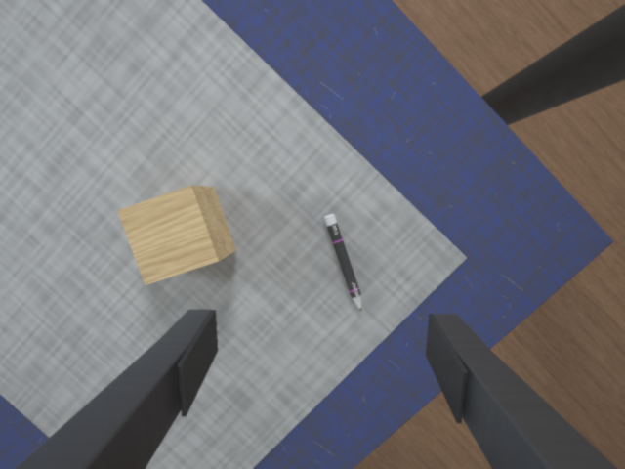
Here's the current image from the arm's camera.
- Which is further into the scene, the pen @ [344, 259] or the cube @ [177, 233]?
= pen
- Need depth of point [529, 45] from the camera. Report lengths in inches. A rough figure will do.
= 40
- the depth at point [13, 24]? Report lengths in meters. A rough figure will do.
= 0.34
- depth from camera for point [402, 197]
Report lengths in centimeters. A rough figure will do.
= 35
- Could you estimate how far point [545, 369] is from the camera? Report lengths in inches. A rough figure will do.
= 44
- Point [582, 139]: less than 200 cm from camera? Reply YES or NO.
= YES.
